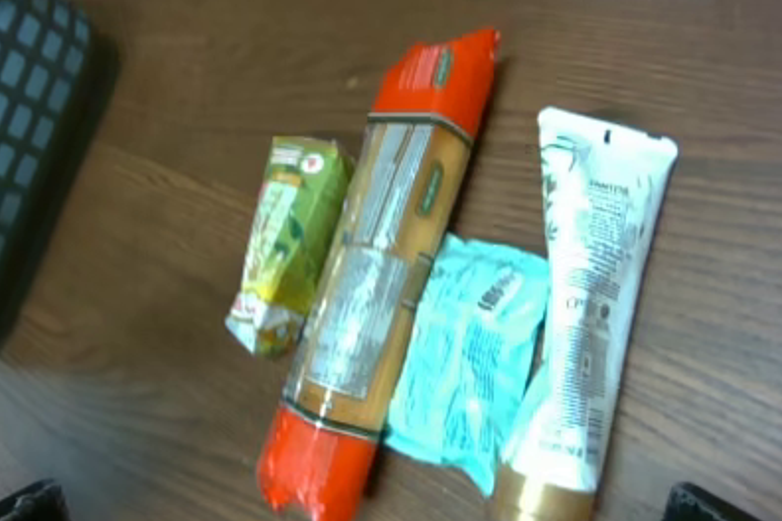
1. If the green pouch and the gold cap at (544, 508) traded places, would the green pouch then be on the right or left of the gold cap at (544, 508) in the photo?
right
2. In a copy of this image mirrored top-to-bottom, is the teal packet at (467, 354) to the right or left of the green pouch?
right
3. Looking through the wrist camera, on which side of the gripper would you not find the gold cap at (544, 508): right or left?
left
